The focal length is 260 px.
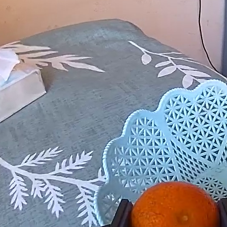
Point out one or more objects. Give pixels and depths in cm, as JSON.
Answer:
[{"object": "orange", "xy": [174, 223], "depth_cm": 9.1}, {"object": "tissue pack", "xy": [5, 85], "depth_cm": 32.5}]

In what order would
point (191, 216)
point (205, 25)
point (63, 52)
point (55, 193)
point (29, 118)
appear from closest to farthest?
point (191, 216), point (55, 193), point (29, 118), point (63, 52), point (205, 25)

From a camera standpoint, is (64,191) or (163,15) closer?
(64,191)

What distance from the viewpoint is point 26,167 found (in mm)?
263

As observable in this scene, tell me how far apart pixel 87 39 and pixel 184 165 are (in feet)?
1.18

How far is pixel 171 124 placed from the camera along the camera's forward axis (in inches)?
9.00

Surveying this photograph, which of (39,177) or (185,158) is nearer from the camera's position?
(185,158)

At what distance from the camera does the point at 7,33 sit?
103.1cm

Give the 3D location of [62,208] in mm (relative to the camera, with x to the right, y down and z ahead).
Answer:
(-47, 82, 218)

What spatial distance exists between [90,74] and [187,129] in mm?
212

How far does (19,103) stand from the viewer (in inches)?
13.72

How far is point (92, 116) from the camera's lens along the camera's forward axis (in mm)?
317

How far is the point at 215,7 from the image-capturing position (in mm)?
1370

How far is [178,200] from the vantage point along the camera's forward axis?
9.7cm

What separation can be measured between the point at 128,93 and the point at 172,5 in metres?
1.11

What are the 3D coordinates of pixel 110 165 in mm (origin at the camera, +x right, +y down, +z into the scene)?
(-3, 37, 185)

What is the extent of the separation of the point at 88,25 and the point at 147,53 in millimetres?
172

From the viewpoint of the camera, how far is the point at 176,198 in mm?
98
